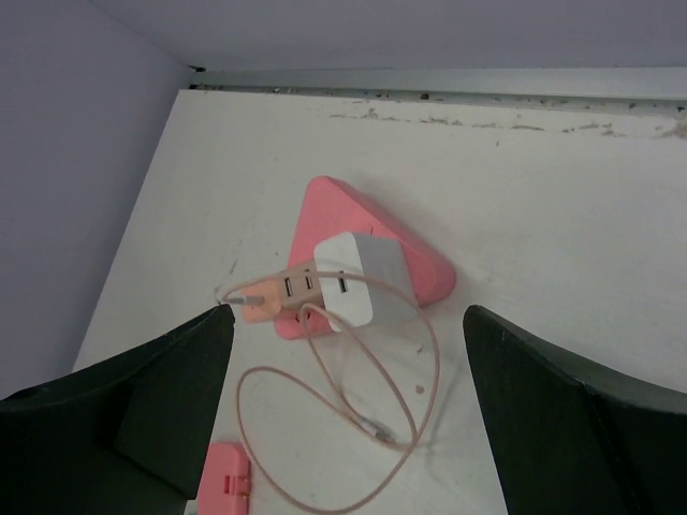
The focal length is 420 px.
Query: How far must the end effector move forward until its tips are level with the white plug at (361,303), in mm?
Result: 50 mm.
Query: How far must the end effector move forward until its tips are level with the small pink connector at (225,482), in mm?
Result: 6 mm.
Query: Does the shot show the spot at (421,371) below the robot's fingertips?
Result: Yes.
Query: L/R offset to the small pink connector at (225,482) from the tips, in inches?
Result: 4.3 in to the left.
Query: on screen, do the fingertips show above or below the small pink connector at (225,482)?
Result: Above.
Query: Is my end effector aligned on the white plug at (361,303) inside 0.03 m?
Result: No.
